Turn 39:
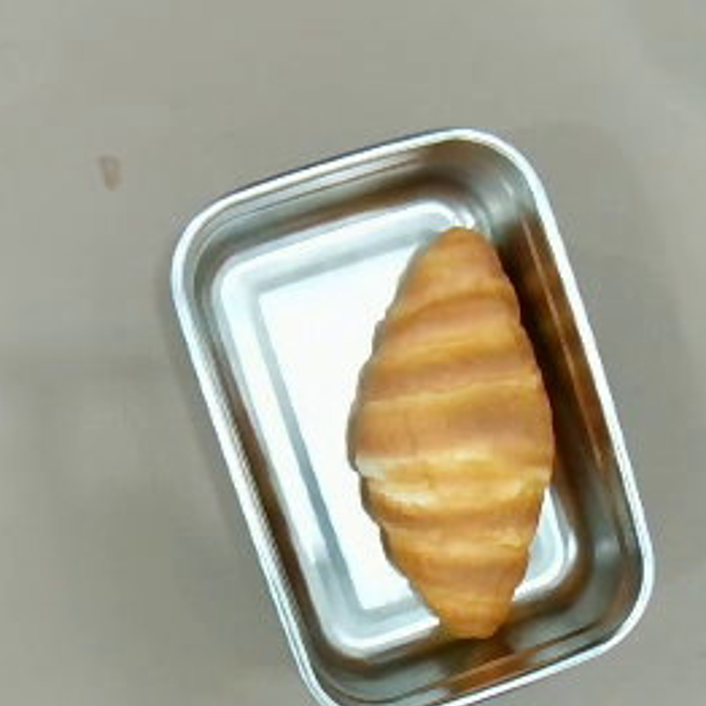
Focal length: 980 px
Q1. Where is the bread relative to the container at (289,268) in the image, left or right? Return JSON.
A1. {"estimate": "right"}

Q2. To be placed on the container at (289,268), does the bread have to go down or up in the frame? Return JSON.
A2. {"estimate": "up"}

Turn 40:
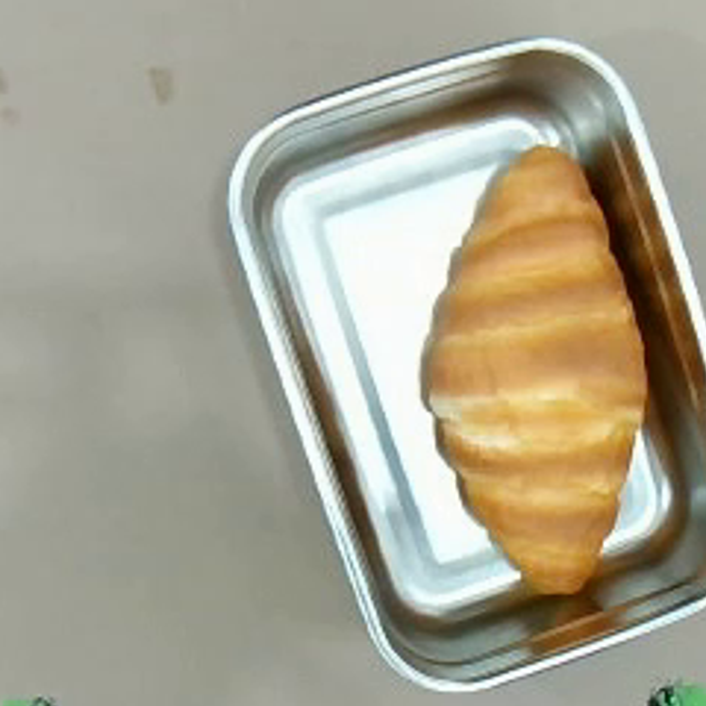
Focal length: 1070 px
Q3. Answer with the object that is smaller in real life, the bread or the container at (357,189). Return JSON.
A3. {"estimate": "bread"}

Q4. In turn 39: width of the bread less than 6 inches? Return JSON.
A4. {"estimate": true}

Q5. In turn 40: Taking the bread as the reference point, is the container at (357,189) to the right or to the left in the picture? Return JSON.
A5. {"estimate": "left"}

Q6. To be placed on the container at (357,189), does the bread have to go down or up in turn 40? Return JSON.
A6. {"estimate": "up"}

